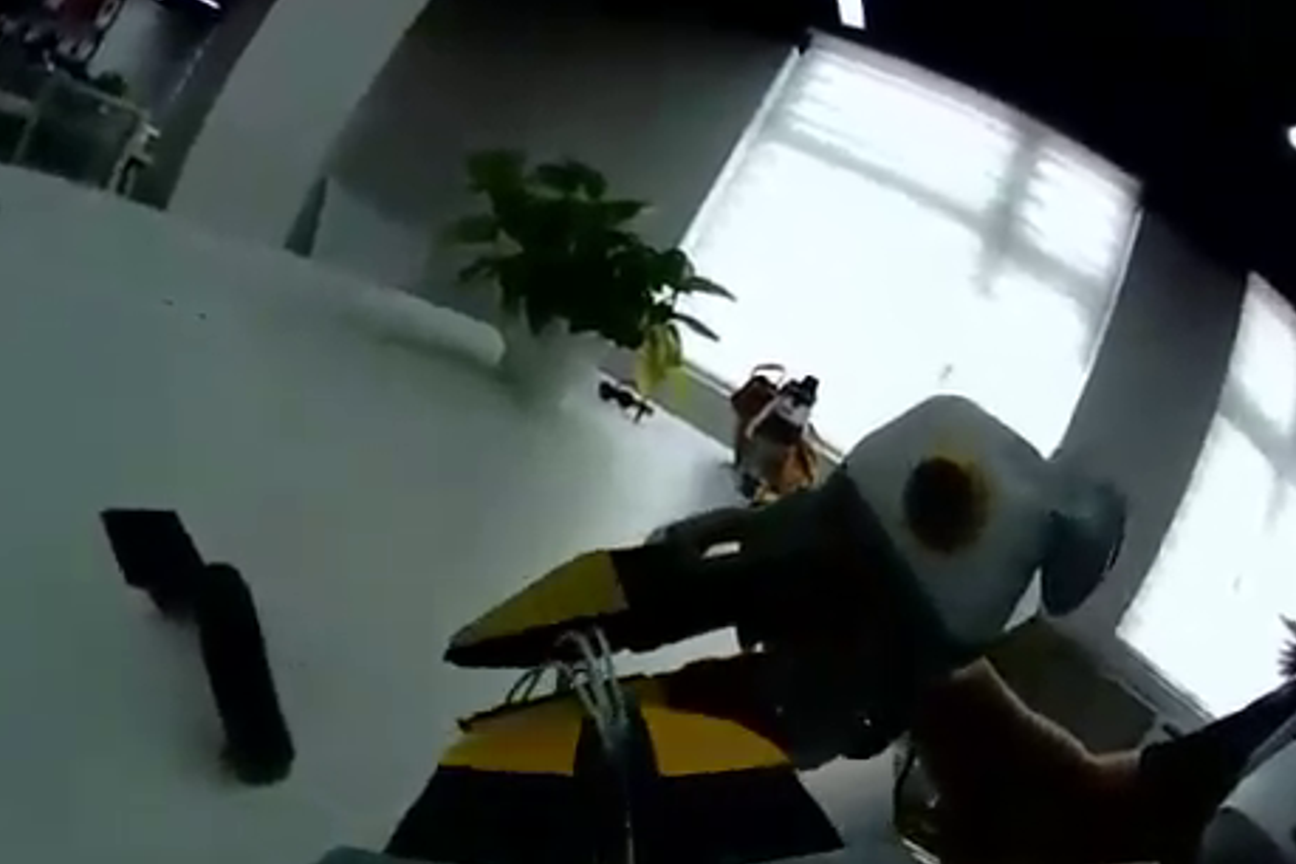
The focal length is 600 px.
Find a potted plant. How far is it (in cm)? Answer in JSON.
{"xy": [577, 272], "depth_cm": 80.5}
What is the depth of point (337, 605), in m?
0.215
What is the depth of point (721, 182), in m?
2.340
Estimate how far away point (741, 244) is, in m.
2.319
